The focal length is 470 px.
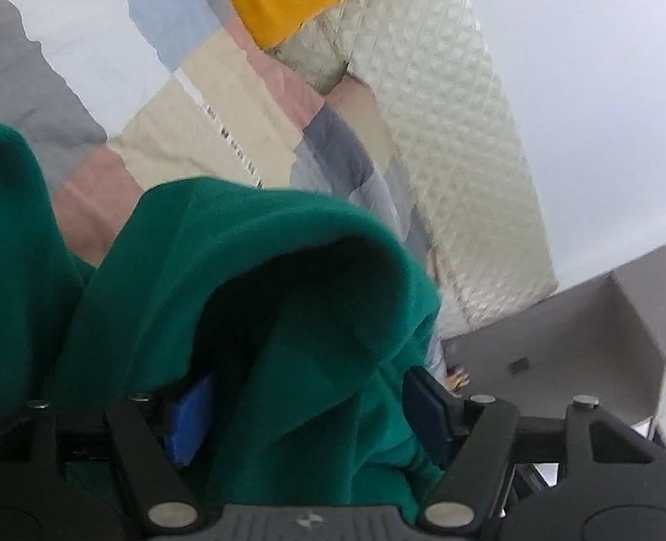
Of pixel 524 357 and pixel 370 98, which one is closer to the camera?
pixel 370 98

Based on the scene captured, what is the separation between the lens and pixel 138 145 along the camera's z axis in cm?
35.3

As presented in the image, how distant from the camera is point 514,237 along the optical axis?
1.419 m

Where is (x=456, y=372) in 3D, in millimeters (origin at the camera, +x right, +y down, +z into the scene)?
(470, 387, 1719)

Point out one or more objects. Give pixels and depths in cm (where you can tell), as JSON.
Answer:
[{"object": "grey cabinet", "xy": [564, 331], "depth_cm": 166.7}, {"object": "cream quilted headboard", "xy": [445, 81], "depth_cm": 113.3}, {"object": "large green garment", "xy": [251, 275]}, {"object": "patchwork bed cover", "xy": [76, 18], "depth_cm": 31.7}]

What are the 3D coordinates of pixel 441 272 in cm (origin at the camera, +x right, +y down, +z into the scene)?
(34.4, 0.7, 146.9)

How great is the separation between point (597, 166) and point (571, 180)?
112mm

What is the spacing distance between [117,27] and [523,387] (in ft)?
6.164

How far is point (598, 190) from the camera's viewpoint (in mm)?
1404

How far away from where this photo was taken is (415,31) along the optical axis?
105.0 centimetres

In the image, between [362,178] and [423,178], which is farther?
[423,178]

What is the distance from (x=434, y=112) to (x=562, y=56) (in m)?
0.455

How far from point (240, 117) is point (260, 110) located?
88 millimetres

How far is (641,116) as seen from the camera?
1.250 metres

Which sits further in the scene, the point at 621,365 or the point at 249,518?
the point at 621,365

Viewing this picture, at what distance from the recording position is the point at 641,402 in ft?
4.730

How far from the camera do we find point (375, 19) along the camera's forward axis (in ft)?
3.361

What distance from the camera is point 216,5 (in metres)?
0.667
